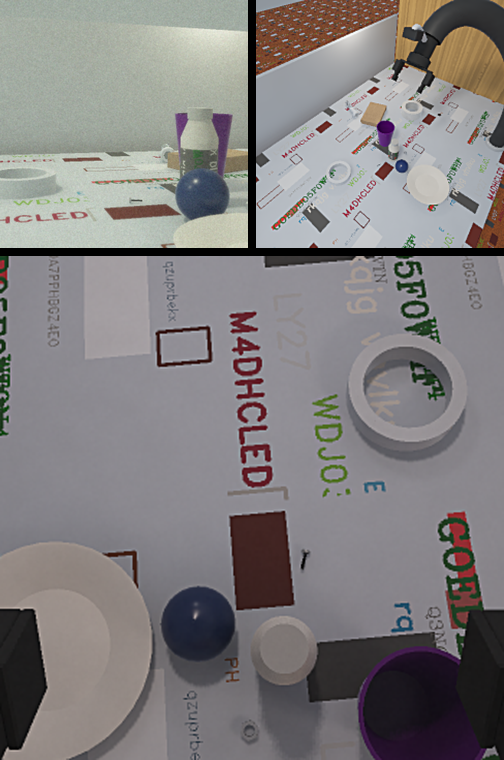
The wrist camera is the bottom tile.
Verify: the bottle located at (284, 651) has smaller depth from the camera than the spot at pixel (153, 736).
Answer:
yes
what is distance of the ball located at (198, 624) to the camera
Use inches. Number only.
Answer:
18.3
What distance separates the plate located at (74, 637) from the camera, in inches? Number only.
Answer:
20.4
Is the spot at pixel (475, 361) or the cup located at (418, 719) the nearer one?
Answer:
cup located at (418, 719)
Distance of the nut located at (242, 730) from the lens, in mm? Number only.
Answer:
492
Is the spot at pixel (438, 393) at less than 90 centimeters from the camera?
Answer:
yes
